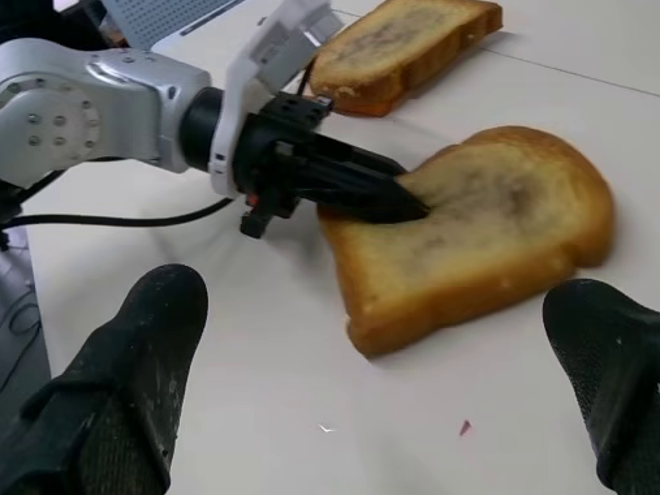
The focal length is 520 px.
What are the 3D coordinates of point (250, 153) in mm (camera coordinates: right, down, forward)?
(-42, -50, 275)

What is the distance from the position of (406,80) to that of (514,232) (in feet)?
0.633

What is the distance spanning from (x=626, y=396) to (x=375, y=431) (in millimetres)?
161

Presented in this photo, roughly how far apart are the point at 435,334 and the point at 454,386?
0.030m

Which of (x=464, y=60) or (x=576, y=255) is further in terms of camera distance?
(x=464, y=60)

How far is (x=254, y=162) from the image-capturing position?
0.276m

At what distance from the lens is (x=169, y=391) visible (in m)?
0.082

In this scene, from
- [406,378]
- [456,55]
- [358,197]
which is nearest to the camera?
[406,378]

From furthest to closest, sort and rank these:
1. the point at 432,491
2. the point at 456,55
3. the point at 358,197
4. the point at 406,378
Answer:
the point at 456,55 → the point at 358,197 → the point at 406,378 → the point at 432,491

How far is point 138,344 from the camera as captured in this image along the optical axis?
0.239 ft

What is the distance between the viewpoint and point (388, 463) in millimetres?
210

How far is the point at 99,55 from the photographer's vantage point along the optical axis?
0.291 m

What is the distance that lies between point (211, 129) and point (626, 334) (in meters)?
0.249

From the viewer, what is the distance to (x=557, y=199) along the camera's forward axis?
25.5 cm

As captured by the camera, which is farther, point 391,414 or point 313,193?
point 313,193

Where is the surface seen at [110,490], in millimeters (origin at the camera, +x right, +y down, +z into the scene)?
(-28, 31, 62)

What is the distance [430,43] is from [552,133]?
130 millimetres

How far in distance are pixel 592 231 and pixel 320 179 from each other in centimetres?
13.7

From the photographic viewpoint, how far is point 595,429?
0.272 feet

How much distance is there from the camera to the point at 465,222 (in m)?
0.262

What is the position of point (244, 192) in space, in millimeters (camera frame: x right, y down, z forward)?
(-49, -31, 292)

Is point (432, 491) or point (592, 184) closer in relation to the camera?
point (432, 491)

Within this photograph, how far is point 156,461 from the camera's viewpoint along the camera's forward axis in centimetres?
7.4
